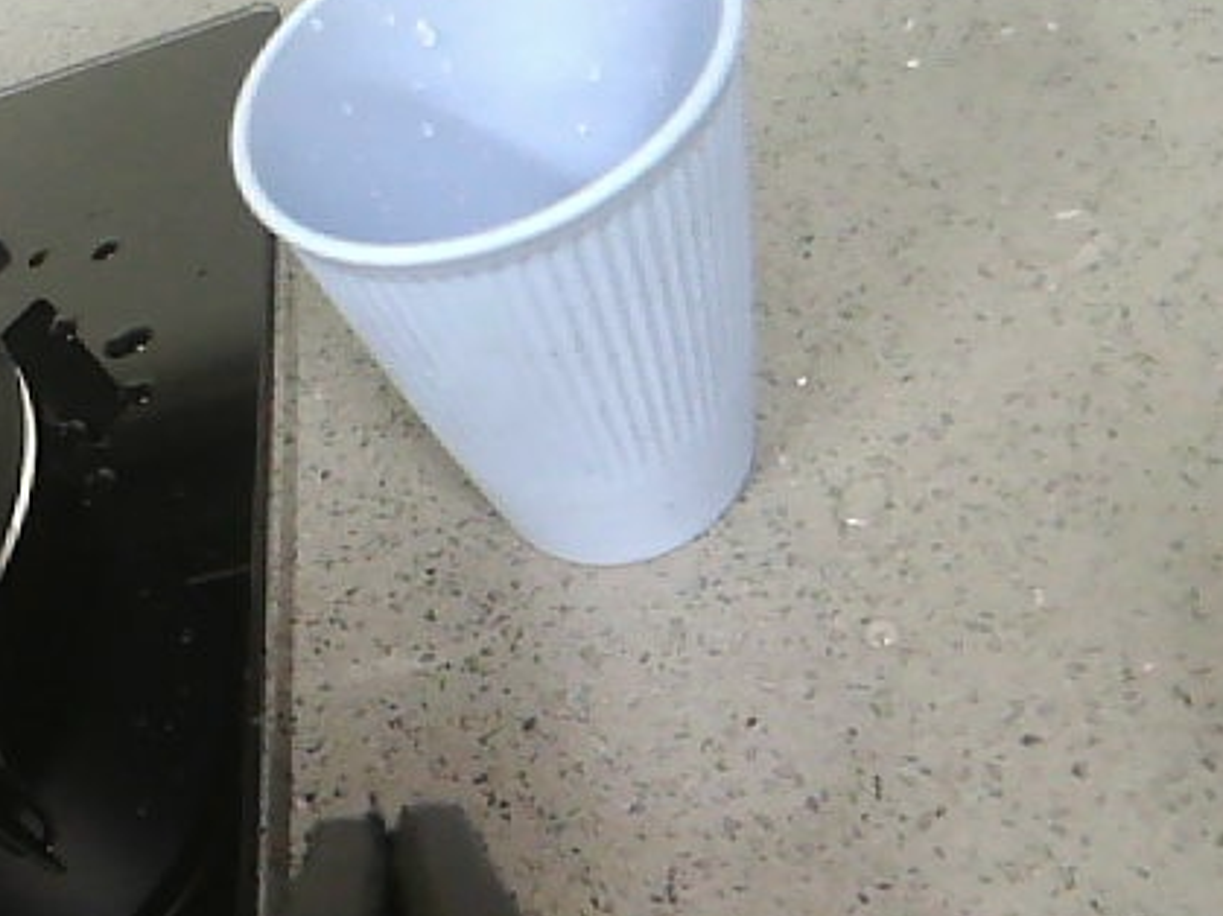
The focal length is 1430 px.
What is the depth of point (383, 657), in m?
0.298
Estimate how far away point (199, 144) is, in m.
0.413
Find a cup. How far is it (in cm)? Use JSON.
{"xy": [488, 132], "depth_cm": 27.6}
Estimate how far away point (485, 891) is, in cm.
9.8
